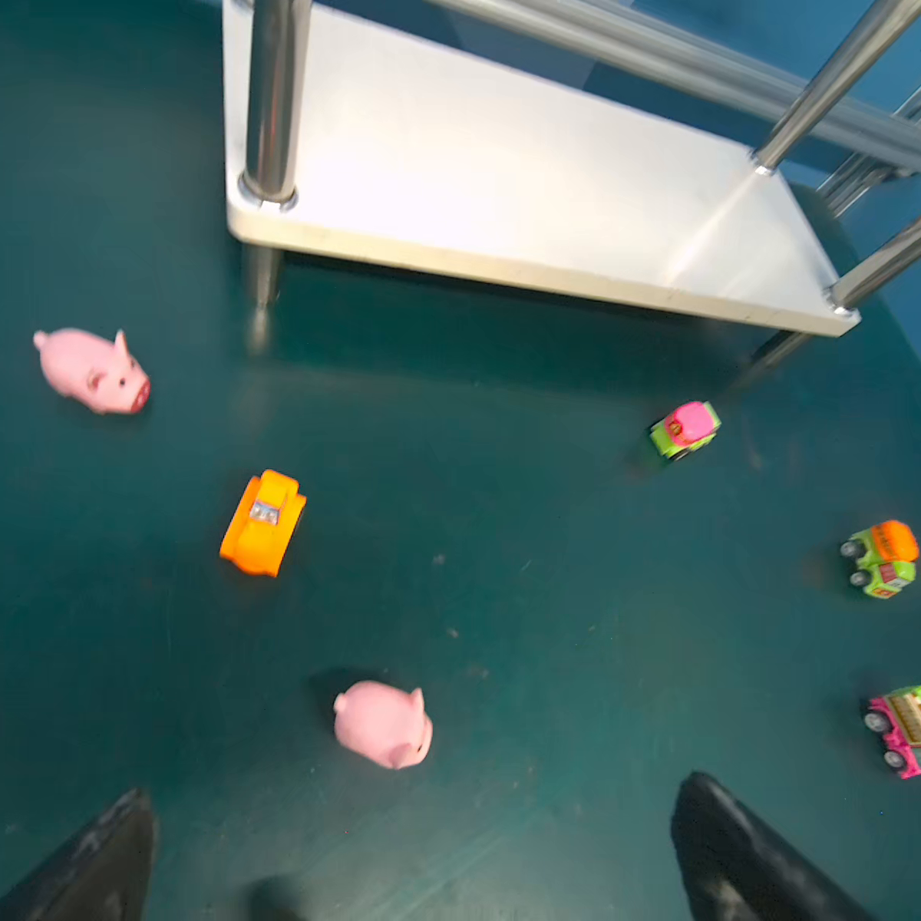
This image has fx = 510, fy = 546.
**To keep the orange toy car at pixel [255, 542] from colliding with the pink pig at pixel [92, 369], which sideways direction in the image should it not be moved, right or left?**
Left

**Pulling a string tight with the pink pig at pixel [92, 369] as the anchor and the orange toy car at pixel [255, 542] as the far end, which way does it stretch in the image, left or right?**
Right

